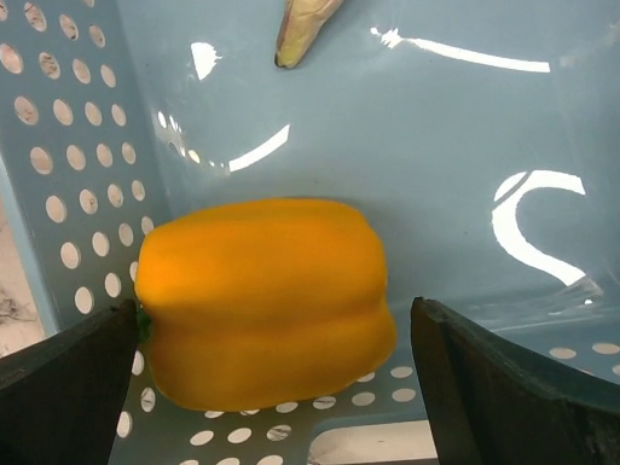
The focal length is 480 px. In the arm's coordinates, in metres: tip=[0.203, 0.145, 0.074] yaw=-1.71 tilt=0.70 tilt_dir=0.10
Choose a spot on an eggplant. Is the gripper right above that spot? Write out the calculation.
Eggplant: at (310, 6)
Where the gripper would land: (276, 313)
Gap right in the picture ~ 0.006 m
Gap up in the picture ~ 0.099 m
Picture right, in the arm's axes = (cos(yaw), sin(yaw)) = (cos(-1.71), sin(-1.71)) = (-0.139, -0.990)
Picture up, in the arm's axes = (-sin(yaw), cos(yaw)) = (0.990, -0.139)
Move = gap right * picture right + gap up * picture up = 0.006 * (-0.139, -0.990) + 0.099 * (0.990, -0.139) = (0.097, -0.020) m
Goal = tip + move = (0.203, 0.145) + (0.097, -0.020) = (0.300, 0.125) m
Length of the move = sqrt(0.097**2 + (-0.020)**2) = 0.099 m
Lined up (within 0.02 m)? 0.099 >= 0.02, so no
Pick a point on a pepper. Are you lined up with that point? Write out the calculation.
Pepper: at (265, 284)
Where the gripper would land: (276, 313)
Gap right in the picture ~ -0.001 m
Gap up in the picture ~ 0.012 m
Picture right, in the arm's axes = (cos(yaw), sin(yaw)) = (cos(-1.71), sin(-1.71)) = (-0.139, -0.990)
Picture up, in the arm's axes = (-sin(yaw), cos(yaw)) = (0.990, -0.139)
Move = gap right * picture right + gap up * picture up = -0.001 * (-0.139, -0.990) + 0.012 * (0.990, -0.139) = (0.012, -0.001) m
Goal = tip + move = (0.203, 0.145) + (0.012, -0.001) = (0.215, 0.144) m
Length of the move = sqrt(0.012**2 + (-0.001)**2) = 0.012 m
Lined up (within 0.02 m)? 0.012 < 0.02, so yes
